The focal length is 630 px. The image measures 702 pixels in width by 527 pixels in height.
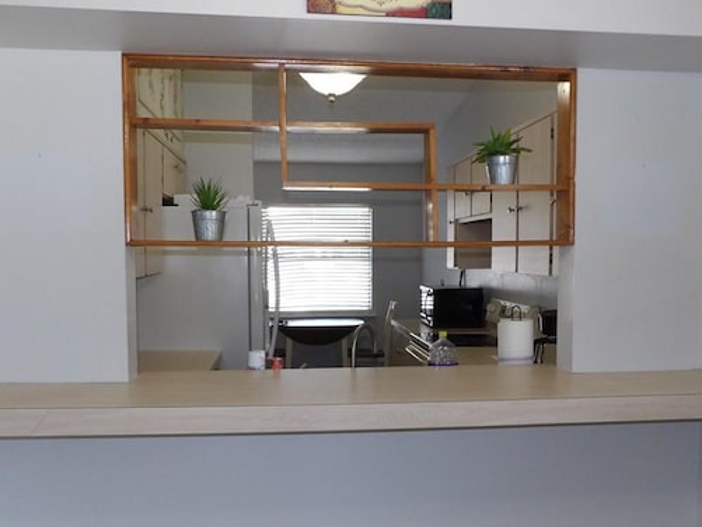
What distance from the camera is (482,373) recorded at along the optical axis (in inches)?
83.2

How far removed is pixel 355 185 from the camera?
80.4 inches

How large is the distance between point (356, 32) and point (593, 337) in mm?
1245

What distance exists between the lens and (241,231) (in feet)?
11.5

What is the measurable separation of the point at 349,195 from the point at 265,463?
494cm

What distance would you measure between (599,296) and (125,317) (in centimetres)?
155

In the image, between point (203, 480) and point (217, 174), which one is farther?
point (217, 174)

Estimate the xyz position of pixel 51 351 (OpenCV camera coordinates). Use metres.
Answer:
(-0.93, 0.27, 1.97)

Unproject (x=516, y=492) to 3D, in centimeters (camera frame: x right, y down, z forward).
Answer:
(59, 81, 218)

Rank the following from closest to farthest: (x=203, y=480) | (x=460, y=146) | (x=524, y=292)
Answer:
(x=203, y=480) → (x=524, y=292) → (x=460, y=146)

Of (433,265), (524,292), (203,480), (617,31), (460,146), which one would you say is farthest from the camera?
(433,265)

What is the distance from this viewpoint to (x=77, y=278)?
1.97 meters

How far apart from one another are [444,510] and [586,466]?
53 cm

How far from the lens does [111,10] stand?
1.65 metres

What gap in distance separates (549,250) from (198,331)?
1.96 metres

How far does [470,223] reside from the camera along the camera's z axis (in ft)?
14.8

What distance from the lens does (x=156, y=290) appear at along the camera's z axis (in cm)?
353

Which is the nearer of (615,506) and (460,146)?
(615,506)

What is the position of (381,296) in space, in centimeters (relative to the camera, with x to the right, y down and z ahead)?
(35, 37, 697)

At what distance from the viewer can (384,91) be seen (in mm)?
5052

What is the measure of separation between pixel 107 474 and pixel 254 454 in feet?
1.58

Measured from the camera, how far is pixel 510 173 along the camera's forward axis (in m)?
2.13

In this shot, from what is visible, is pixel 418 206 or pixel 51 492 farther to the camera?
pixel 418 206
